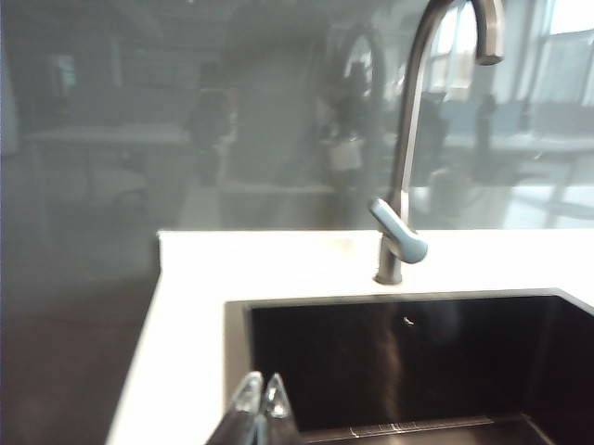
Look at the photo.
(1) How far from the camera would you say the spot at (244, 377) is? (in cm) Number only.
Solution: 38.0
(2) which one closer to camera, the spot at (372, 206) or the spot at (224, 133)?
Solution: spot at (372, 206)
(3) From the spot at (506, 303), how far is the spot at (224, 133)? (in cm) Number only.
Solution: 46.8
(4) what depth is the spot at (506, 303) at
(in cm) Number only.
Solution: 59.5
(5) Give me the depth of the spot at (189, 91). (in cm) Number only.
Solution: 58.6
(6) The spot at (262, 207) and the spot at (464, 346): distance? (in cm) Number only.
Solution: 35.7
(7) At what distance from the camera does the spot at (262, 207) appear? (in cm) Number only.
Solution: 65.0
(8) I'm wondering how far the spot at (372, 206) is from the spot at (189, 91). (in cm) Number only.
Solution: 29.9
